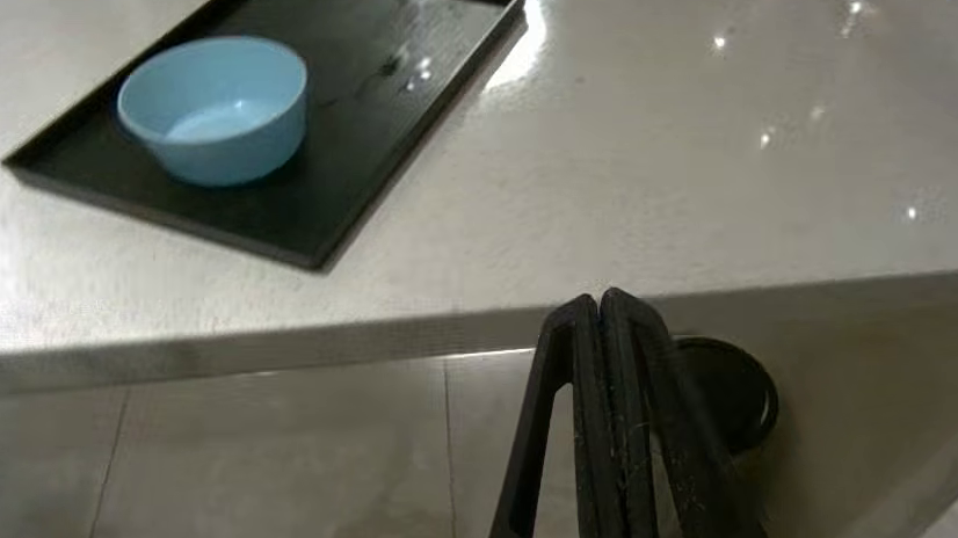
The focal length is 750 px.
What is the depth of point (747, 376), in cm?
107.7
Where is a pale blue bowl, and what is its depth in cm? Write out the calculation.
Location: (210, 102)
Opposite edges: (117, 111), (305, 111)
Span in pixels = 305 - 117 = 188 px
Physical span: about 12.2 cm
Distance = focal length * physical span / span in pixels = 750 * 12.2 / 188 = 48.7 cm
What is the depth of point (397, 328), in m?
0.445
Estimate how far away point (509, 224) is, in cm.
49.5
